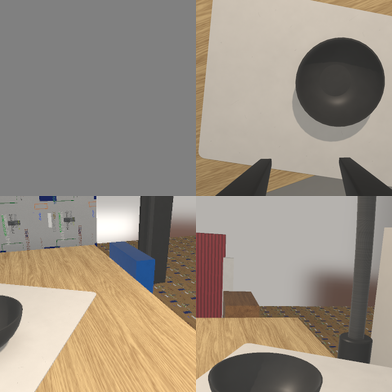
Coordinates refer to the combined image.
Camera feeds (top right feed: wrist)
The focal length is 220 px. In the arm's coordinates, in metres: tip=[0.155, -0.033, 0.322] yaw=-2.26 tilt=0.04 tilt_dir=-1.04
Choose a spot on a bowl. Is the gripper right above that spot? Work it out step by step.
Bowl: pixel (340, 82)
Spot straight below the gripper: (301, 88)
Offset right in the image ~ 0.087 m
Offset up in the image ~ 0.009 m
Image right, in the arm's axes = (cos(yaw), sin(yaw)) = (cos(-2.26), sin(-2.26)) = (-0.636, -0.772)
Image up, in the arm's axes = (-sin(yaw), cos(yaw)) = (0.772, -0.636)
Move = offset right * image right + offset up * image up = 0.087 * (-0.636, -0.772) + 0.009 * (0.772, -0.636) = (-0.048, -0.073) m
New position = tip + move = (0.155, -0.033) + (-0.048, -0.073) = (0.107, -0.106) m
Distance to move = sqrt((-0.048)**2 + (-0.073)**2) = 0.087 m
Lined up (within 0.02 m)? 0.087 >= 0.02, so no
